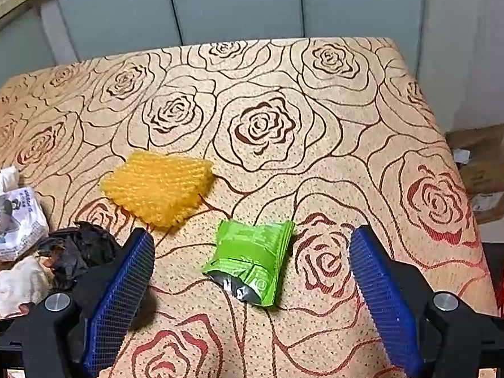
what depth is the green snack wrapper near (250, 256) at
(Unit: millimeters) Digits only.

193

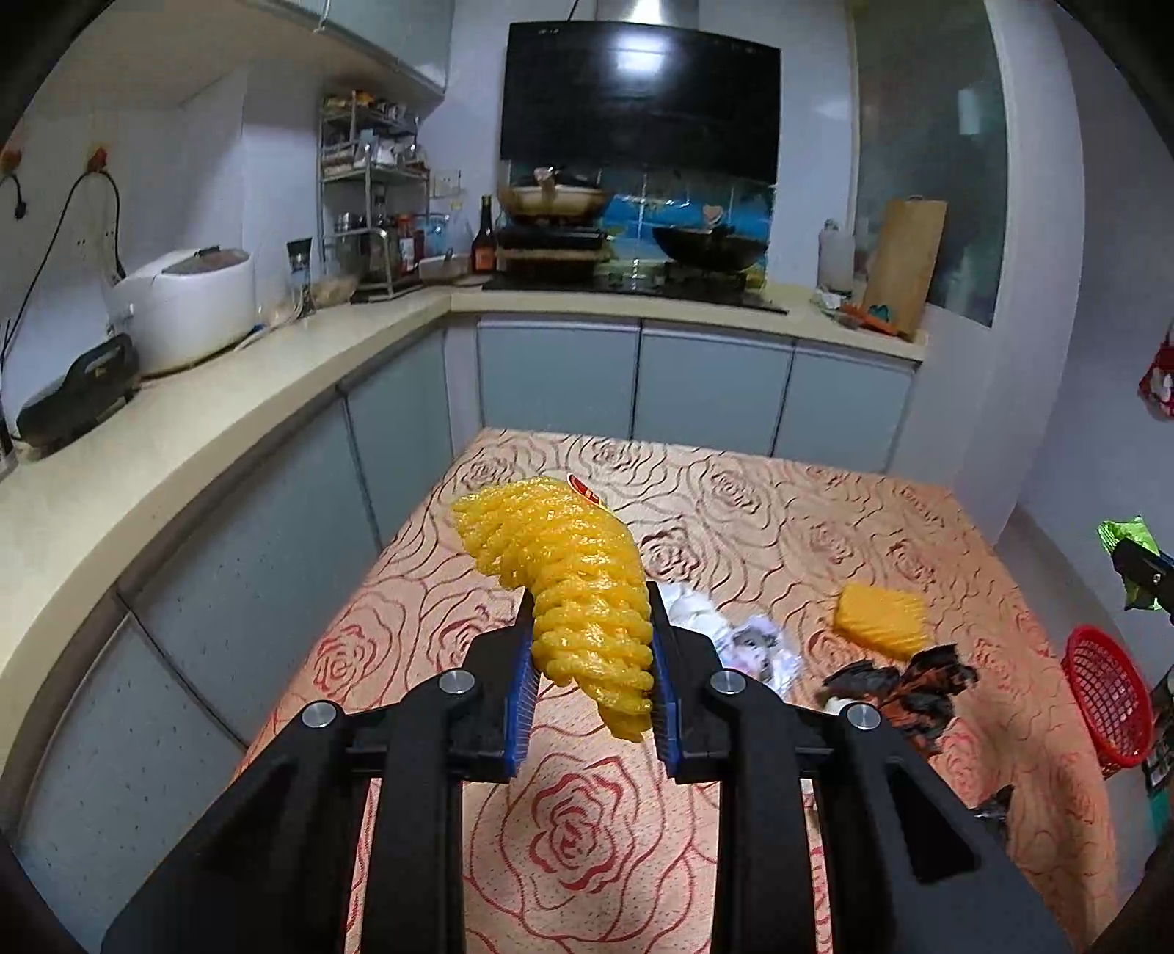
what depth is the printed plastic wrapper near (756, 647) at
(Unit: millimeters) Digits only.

247

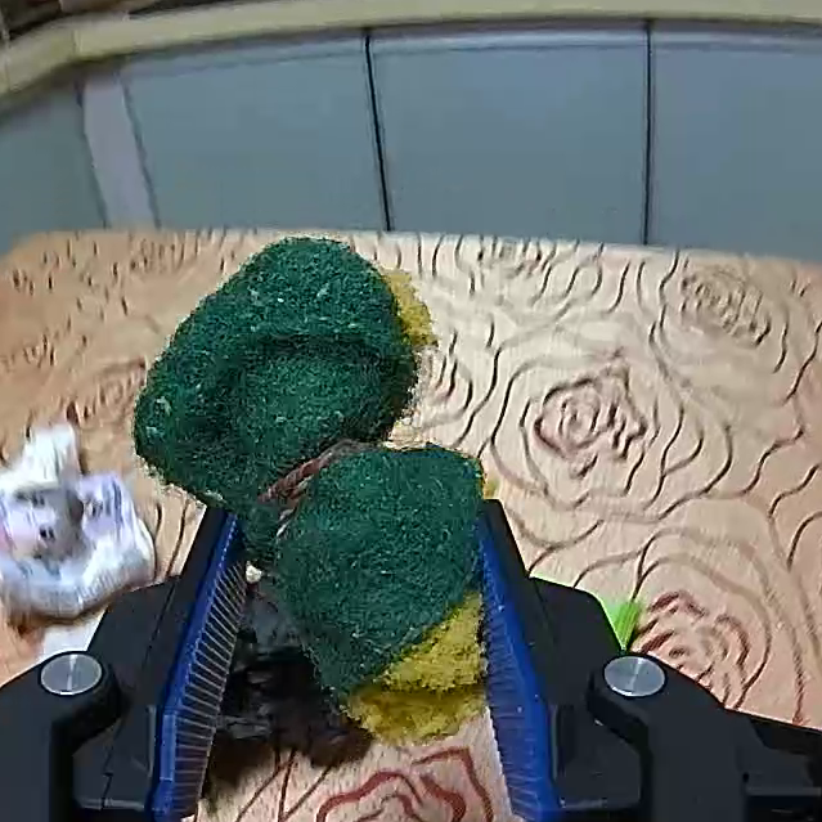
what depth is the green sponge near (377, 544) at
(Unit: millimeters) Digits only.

101

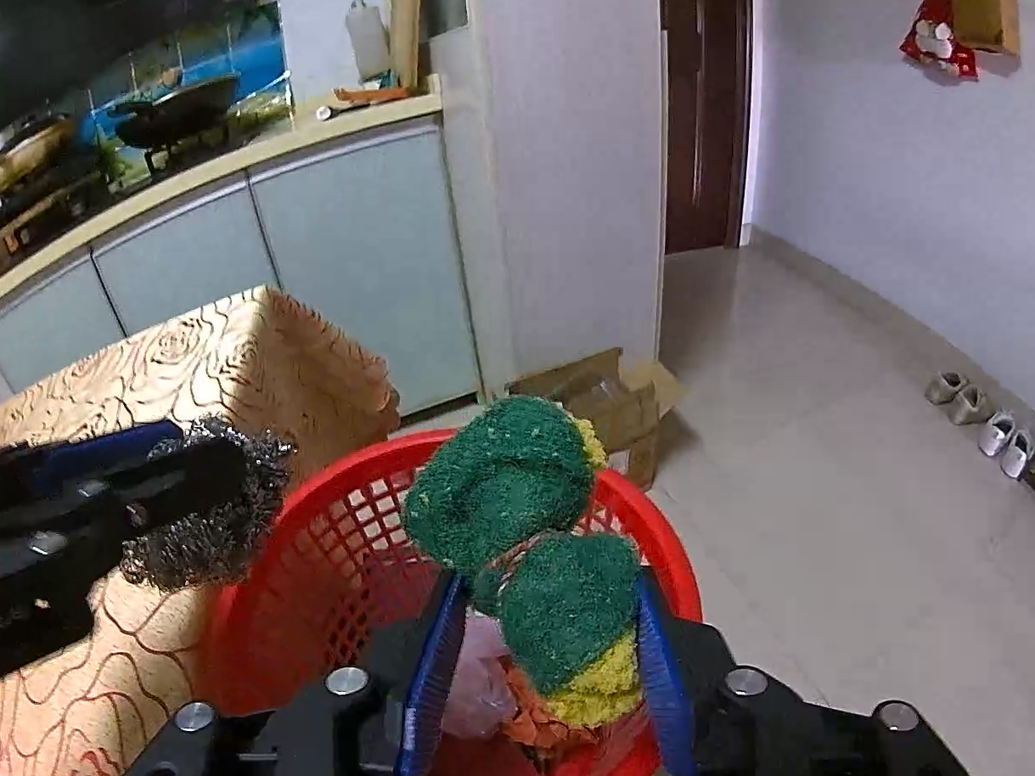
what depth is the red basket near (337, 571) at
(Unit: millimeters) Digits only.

264

